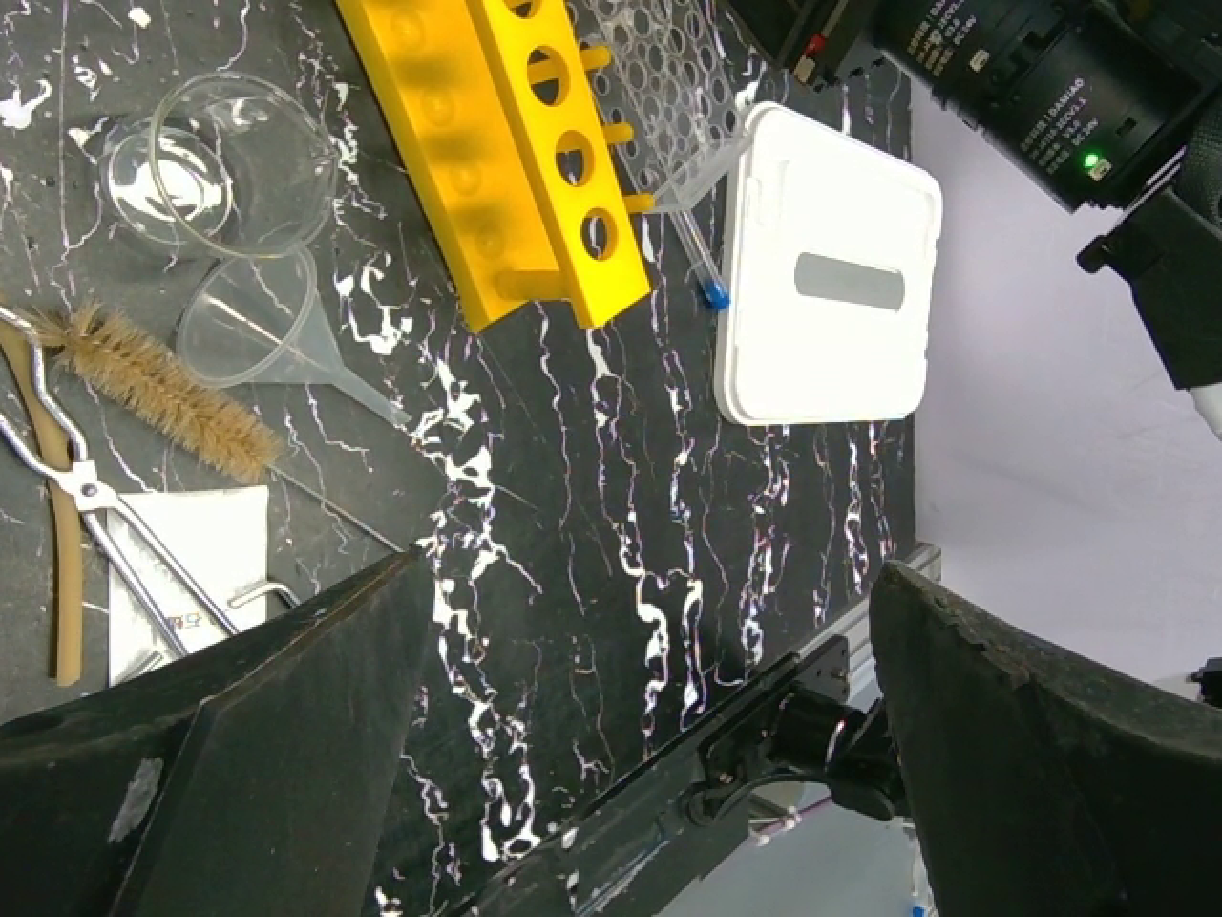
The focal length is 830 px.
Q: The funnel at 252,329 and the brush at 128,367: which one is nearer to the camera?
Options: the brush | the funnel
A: the brush
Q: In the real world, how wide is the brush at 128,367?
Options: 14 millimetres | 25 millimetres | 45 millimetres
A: 25 millimetres
